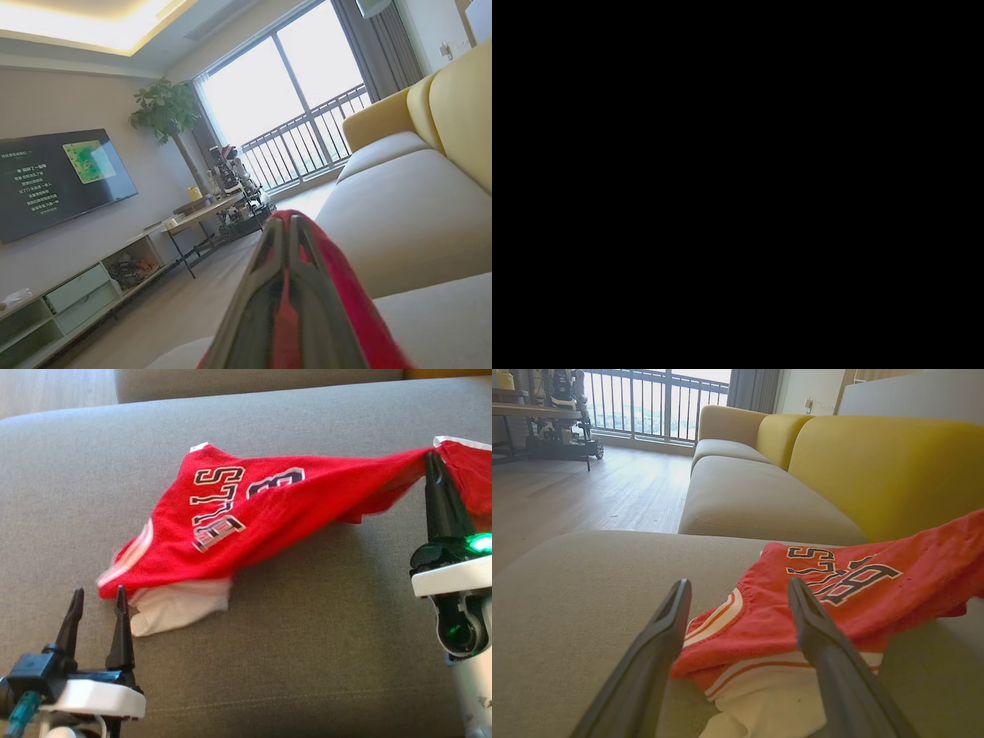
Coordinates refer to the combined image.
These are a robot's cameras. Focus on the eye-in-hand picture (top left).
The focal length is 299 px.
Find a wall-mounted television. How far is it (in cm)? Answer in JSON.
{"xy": [43, 179], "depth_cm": 232.6}
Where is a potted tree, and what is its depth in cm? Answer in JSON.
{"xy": [165, 109], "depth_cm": 353.7}
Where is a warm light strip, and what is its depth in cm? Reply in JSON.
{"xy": [16, 11], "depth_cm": 231.3}
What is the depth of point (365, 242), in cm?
71.4
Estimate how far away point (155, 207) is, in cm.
327.7
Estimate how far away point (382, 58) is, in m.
3.49
